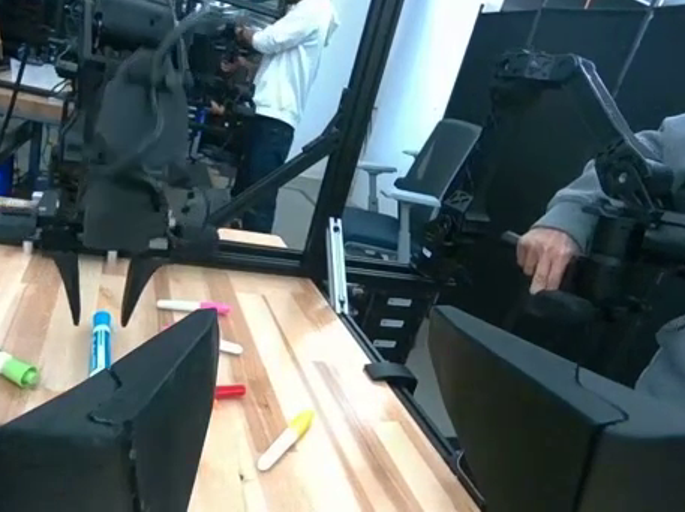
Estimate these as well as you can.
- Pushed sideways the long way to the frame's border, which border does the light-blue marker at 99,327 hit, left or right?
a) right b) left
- a
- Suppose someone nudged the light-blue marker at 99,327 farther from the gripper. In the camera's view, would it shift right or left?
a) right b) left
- b
